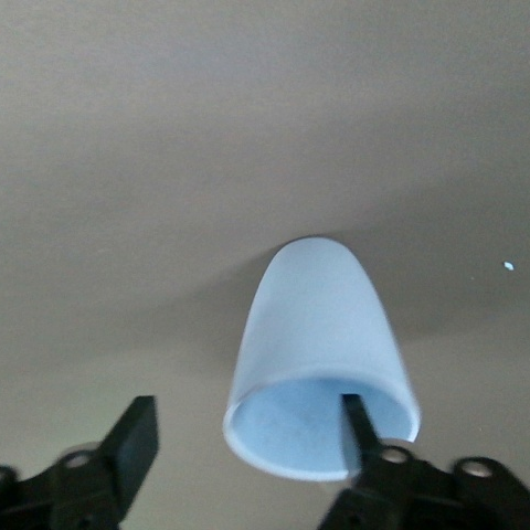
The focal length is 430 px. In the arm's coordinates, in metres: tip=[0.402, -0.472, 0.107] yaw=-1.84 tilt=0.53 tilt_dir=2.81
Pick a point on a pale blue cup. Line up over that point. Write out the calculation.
Pale blue cup: pixel (317, 342)
Where the gripper would land: (260, 302)
Offset right in the picture ≈ 0.027 m
Offset up in the picture ≈ 0.023 m (measured in the arm's xy plane; from this camera angle, the point appears below the landing spot)
Picture right, in the arm's axes = (cos(yaw), sin(yaw)) = (cos(-1.84), sin(-1.84)) = (-0.266, -0.964)
Picture up, in the arm's axes = (-sin(yaw), cos(yaw)) = (0.964, -0.266)
Move = offset right · picture right + offset up · picture up = 0.027 · (-0.266, -0.964) + 0.023 · (0.964, -0.266) = (0.015, -0.032) m
New position = tip + move = (0.402, -0.472) + (0.015, -0.032) = (0.417, -0.504) m
Distance to move = √(0.015² + (-0.032)²) = 0.035 m
Lined up already (within 0.02 m)? 0.035 ≥ 0.02, so no
